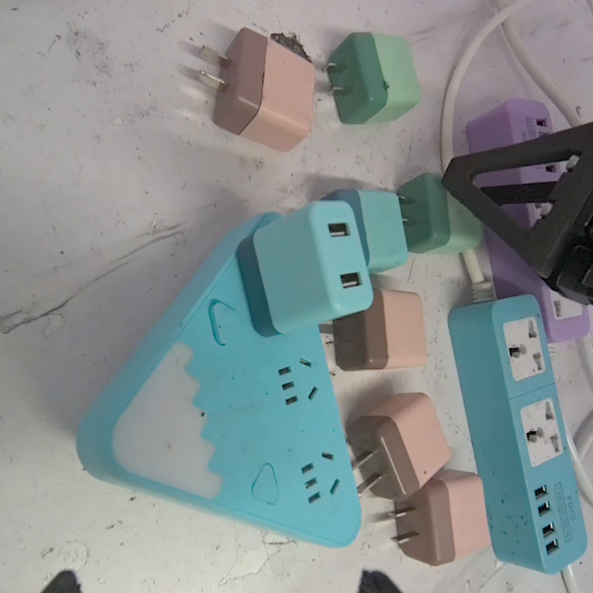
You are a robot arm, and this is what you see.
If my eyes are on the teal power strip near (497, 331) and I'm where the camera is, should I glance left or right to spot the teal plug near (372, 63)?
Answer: left
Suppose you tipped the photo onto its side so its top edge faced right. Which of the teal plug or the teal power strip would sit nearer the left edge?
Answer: the teal power strip
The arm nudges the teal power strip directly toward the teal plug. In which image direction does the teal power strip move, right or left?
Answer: left
